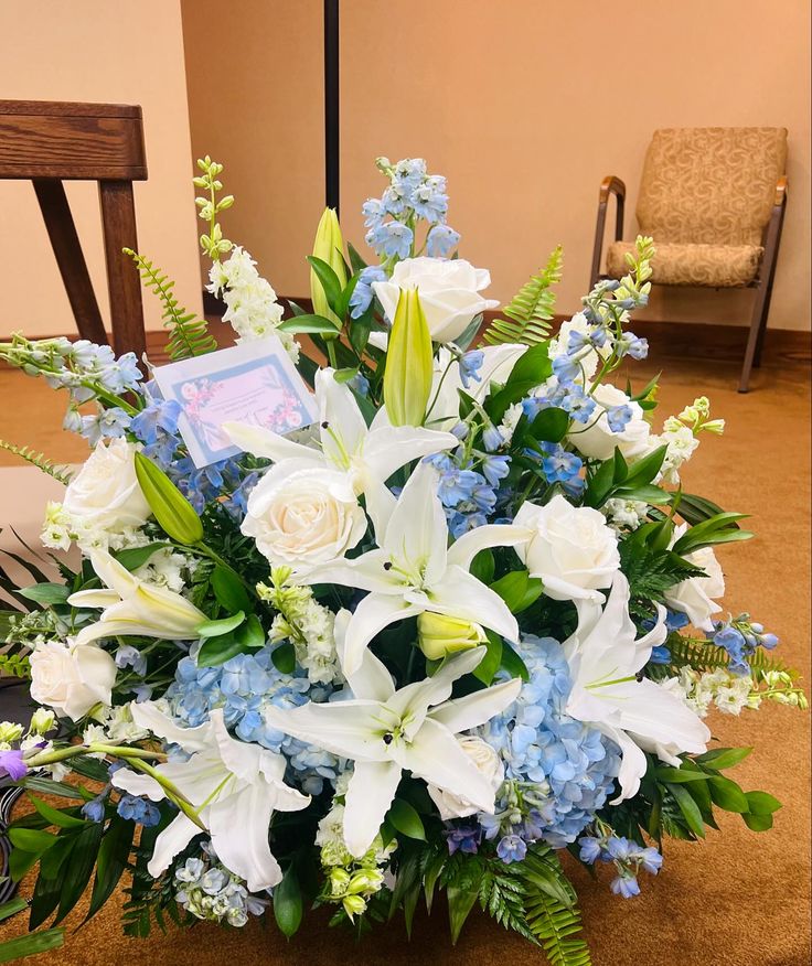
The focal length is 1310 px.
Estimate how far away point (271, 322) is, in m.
1.092
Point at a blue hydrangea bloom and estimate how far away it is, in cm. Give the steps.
Position in the image: (552, 749)
Endpoints: (527, 636), (574, 839)
Apparent size = √((574 - 527)² + (839 - 636)²) = 208 px
Real size ≈ 15.4 cm
Depth = focal length × real size / apparent size = 1310 × 15.4 / 208 = 97.0 cm
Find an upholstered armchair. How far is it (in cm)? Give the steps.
Position in the image: (708, 214)
Endpoints: (695, 128), (739, 390)
Apparent size = √((739 - 695)² + (390 - 128)²) = 266 px
Real size ≈ 79.7 cm
Depth = focal length × real size / apparent size = 1310 × 79.7 / 266 = 392.5 cm
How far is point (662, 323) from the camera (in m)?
4.349
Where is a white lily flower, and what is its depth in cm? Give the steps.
Position in the image: (399, 736)
Endpoints: (274, 727), (514, 698)
Apparent size = √((514 - 274)² + (727 - 698)²) = 242 px
Real size ≈ 17.2 cm
Depth = focal length × real size / apparent size = 1310 × 17.2 / 242 = 93.1 cm
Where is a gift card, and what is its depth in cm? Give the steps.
Position in the image: (236, 395)
Endpoints: (163, 397), (305, 384)
Apparent size = √((305 - 163)² + (397 - 384)²) = 143 px
Real size ≈ 11.2 cm
Depth = focal length × real size / apparent size = 1310 × 11.2 / 143 = 102.6 cm
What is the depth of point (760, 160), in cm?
385.6
